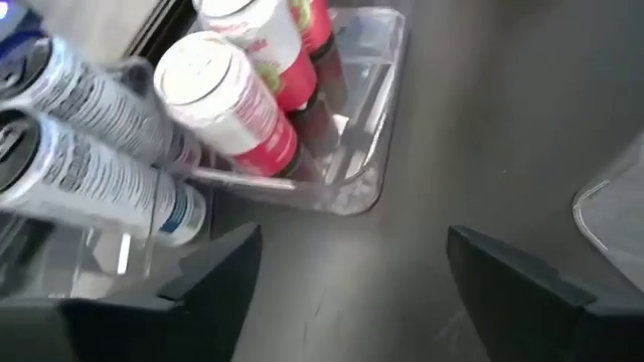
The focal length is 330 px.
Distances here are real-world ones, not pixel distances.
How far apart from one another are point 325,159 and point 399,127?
0.250 ft

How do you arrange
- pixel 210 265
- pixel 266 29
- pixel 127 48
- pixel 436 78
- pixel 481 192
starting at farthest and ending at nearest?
pixel 127 48 → pixel 436 78 → pixel 481 192 → pixel 266 29 → pixel 210 265

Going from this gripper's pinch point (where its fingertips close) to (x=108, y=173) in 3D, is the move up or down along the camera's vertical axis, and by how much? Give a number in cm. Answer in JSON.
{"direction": "up", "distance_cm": 2.6}

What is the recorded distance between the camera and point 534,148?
272mm

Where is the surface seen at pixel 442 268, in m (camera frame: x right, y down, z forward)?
(0.092, 0.067, 0.256)

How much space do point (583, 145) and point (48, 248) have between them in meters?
0.53

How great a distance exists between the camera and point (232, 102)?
0.681 ft

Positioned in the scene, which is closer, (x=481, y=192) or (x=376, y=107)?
(x=481, y=192)

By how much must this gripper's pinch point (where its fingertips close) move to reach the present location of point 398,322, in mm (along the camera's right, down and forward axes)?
(47, 87, 140)

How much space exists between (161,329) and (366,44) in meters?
0.35

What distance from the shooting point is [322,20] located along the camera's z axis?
312 mm

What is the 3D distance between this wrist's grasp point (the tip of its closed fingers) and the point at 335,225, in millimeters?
178

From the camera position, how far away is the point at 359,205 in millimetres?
286

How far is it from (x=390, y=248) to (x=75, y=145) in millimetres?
229

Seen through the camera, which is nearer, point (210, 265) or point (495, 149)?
point (210, 265)

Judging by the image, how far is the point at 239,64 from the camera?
0.697ft

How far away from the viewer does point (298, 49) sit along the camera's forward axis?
0.27 metres

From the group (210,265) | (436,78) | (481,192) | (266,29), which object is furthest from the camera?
(436,78)

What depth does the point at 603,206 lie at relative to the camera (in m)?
0.24

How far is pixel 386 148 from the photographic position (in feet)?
0.99

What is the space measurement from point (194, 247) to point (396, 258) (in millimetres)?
185

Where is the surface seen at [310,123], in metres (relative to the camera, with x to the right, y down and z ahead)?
(-0.015, -0.061, 0.328)

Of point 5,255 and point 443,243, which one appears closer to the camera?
point 443,243

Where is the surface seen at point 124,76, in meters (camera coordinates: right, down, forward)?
(-0.160, -0.086, 0.258)

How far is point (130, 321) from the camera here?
4.6cm

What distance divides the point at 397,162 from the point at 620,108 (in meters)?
0.19

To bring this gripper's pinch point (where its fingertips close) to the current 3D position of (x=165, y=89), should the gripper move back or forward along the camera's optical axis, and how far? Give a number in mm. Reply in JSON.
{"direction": "forward", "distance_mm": 98}
